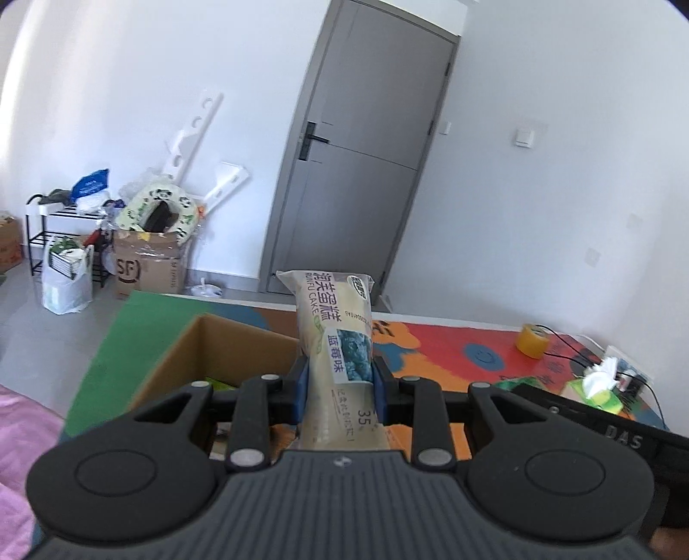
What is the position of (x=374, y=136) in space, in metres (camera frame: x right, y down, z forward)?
(0.203, -0.921, 1.792)

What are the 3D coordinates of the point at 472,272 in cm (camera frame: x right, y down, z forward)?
(61.8, -7.2, 143.1)

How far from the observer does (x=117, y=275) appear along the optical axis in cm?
143.4

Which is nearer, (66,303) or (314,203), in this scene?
(66,303)

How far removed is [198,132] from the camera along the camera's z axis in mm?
1466

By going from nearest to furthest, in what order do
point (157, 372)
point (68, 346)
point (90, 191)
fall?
point (157, 372) → point (68, 346) → point (90, 191)

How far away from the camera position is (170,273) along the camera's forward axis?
153.0 cm

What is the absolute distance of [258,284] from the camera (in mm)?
2033

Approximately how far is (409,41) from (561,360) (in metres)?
1.933

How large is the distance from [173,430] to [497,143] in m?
1.643

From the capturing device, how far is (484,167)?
1.396 metres

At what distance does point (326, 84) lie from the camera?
1.572m

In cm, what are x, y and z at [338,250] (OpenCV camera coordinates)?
(-1.8, -24.4, 208.4)

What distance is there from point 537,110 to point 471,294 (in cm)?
92.1

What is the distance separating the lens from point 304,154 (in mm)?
1742

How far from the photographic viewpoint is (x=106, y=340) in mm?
334

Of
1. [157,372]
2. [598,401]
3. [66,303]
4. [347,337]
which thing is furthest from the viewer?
[66,303]

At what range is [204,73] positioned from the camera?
1358 millimetres

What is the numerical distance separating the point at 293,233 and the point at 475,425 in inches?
76.20

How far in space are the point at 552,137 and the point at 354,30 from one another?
4.187ft

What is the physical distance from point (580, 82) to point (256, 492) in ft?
4.871

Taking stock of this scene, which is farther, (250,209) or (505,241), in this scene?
(250,209)
